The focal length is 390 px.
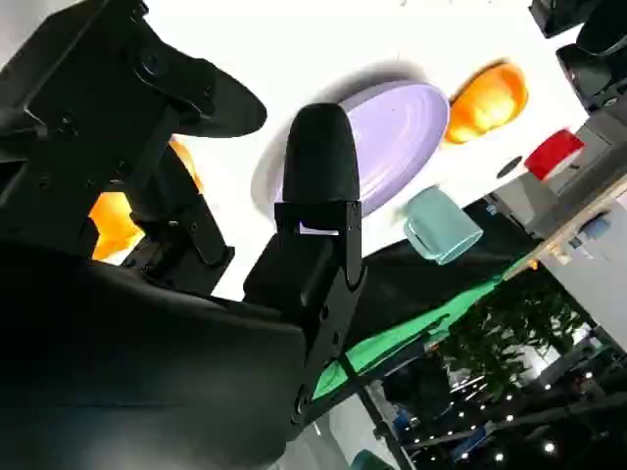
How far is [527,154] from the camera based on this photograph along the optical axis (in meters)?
0.695

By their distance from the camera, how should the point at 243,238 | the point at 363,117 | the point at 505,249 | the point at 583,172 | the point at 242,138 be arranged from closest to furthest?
the point at 242,138 < the point at 363,117 < the point at 243,238 < the point at 505,249 < the point at 583,172

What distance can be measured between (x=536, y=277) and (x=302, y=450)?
3.138 meters

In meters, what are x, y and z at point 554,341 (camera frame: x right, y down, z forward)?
(2.559, 1.095, 4.055)

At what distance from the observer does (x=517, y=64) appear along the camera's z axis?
402 millimetres

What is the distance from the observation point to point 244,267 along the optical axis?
1.466ft

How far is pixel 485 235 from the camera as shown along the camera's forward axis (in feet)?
3.815

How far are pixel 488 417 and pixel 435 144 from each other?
4913mm

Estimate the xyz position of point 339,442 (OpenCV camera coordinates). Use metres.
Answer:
(0.131, 1.046, 1.959)

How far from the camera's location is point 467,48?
0.330 m

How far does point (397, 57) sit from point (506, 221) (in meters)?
1.060

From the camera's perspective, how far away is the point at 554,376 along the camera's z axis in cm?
433.4

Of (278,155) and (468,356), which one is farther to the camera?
(468,356)

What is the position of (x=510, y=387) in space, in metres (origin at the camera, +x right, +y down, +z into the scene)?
(2.231, 1.687, 4.313)

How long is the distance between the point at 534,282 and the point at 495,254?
3.314 metres

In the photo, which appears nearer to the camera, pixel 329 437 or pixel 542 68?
pixel 542 68

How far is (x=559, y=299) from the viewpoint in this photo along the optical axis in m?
3.810

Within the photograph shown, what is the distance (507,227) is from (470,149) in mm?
771

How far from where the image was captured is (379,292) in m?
1.032

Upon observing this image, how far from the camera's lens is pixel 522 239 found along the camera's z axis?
117.9 centimetres

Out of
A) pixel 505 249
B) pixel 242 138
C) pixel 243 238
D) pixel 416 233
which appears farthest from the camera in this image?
pixel 505 249

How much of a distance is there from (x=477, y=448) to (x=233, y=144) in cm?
505.1

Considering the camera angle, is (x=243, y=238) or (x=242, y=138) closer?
(x=242, y=138)
